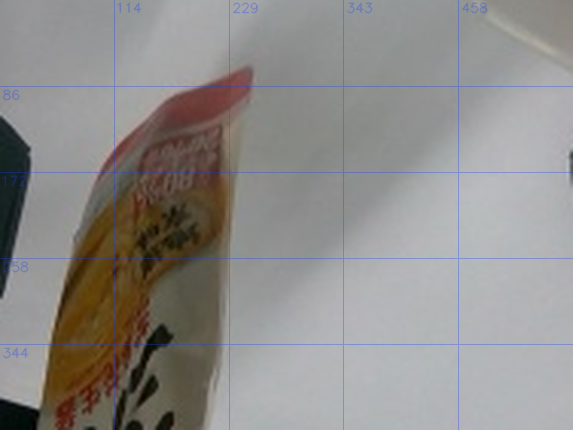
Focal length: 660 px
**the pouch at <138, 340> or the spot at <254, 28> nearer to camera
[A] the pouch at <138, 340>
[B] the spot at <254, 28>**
[A] the pouch at <138, 340>

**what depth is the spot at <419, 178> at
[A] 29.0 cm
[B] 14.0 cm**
[A] 29.0 cm

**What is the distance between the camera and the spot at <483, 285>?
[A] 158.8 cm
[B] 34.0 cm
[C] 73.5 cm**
[B] 34.0 cm

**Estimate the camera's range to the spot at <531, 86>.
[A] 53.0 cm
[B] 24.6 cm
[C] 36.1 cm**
[B] 24.6 cm

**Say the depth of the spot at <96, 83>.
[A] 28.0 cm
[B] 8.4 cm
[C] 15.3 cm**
[A] 28.0 cm

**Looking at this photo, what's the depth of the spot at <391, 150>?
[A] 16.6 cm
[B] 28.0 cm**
[B] 28.0 cm

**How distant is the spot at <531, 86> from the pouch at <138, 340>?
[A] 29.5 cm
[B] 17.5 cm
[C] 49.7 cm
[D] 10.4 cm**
[B] 17.5 cm

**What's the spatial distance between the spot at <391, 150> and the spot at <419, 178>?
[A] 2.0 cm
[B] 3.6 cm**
[A] 2.0 cm

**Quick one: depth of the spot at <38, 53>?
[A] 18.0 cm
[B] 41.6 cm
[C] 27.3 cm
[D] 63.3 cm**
[C] 27.3 cm

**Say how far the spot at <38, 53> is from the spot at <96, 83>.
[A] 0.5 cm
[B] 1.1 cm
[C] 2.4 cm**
[C] 2.4 cm

